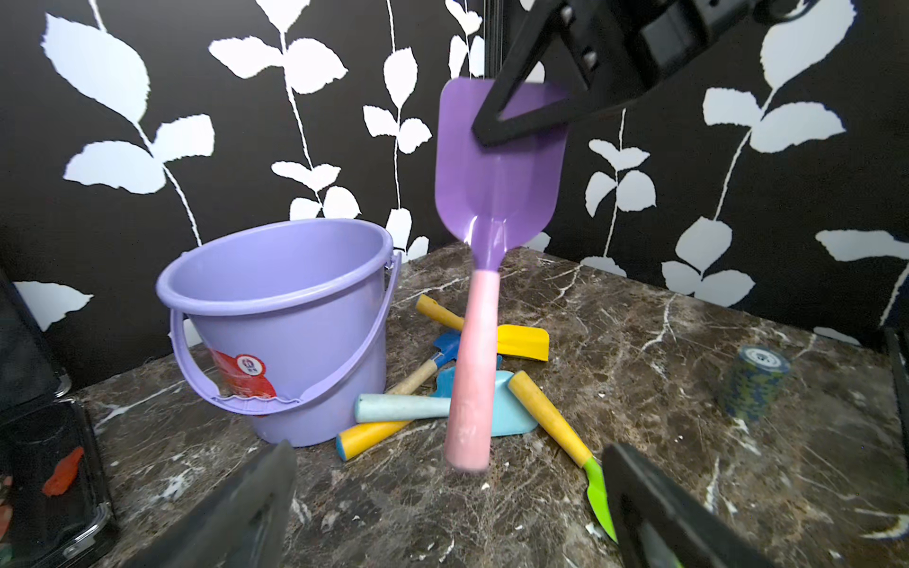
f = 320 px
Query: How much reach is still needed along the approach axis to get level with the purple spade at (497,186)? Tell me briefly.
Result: About 0.125 m along the axis.
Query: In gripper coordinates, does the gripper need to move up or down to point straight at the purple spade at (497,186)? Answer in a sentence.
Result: Shift up.
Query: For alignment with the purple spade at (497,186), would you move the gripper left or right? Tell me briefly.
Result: Should be right.
